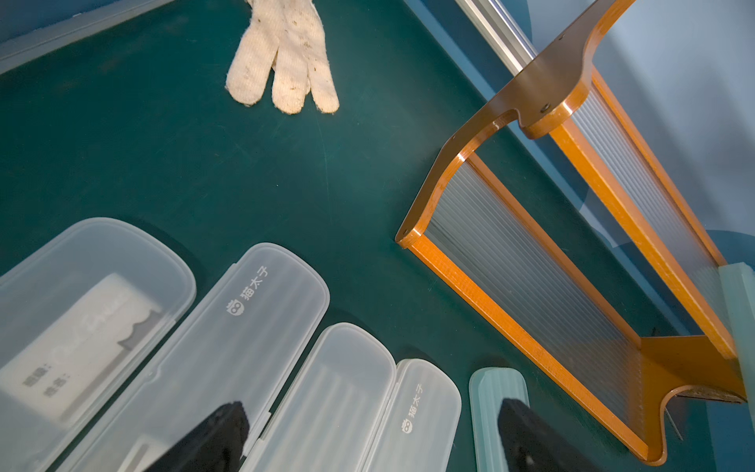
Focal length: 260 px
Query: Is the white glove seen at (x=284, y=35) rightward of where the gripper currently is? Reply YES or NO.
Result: NO
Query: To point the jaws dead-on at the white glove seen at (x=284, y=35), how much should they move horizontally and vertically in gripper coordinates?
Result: left 8.7 cm, up 15.2 cm
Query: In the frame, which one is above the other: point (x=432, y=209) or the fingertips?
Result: point (x=432, y=209)
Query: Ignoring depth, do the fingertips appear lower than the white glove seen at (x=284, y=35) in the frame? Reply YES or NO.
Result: YES
